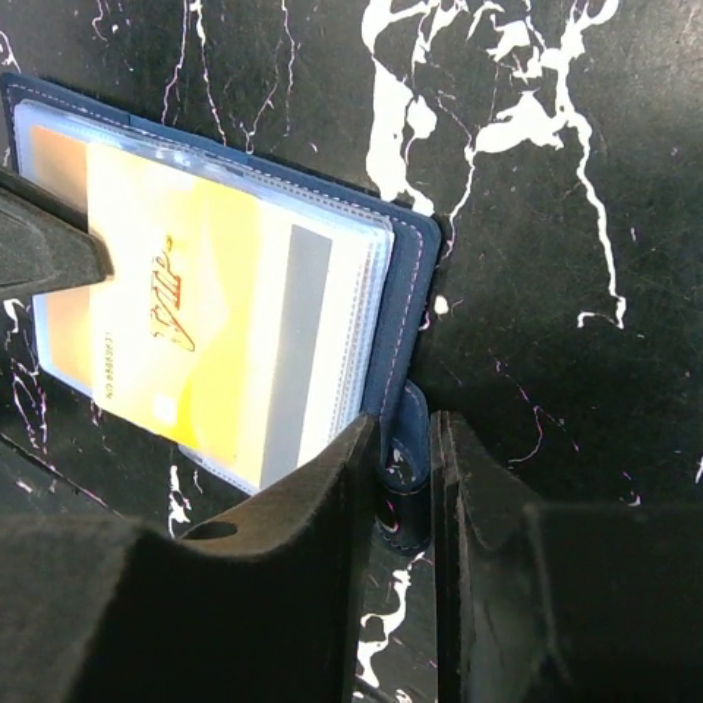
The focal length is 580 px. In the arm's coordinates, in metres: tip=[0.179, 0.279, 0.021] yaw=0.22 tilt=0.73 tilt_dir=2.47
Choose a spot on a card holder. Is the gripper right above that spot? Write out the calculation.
Card holder: at (413, 279)
Spot straight below the gripper: (409, 418)
Error right in the image: about 0.002 m
Error up in the image: about 0.037 m
Image right, in the arm's axes = (cos(yaw), sin(yaw)) = (cos(0.22), sin(0.22)) = (0.976, 0.218)
Image up, in the arm's axes = (-sin(yaw), cos(yaw)) = (-0.218, 0.976)
Move = error right * image right + error up * image up = 0.002 * (0.976, 0.218) + 0.037 * (-0.218, 0.976) = (-0.006, 0.037) m
New position = tip + move = (0.179, 0.279) + (-0.006, 0.037) = (0.173, 0.316) m
Length of the move = sqrt((-0.006)^2 + 0.037^2) = 0.037 m
Lined up (within 0.02 m)? 0.037 >= 0.02, so no
